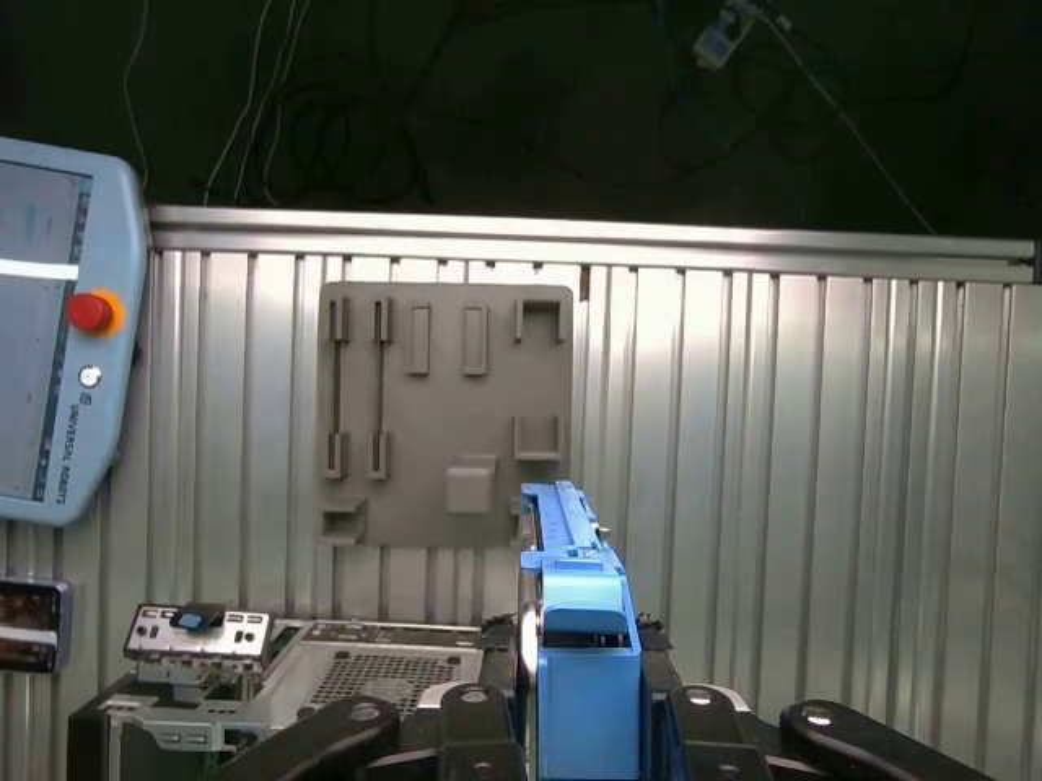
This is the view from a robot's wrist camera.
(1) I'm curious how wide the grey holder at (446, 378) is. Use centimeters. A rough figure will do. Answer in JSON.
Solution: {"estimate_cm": 20}
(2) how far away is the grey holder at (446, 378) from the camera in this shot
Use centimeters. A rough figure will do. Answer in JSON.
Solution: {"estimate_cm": 53}
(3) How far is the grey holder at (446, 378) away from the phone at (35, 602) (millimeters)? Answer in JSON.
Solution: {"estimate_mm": 391}
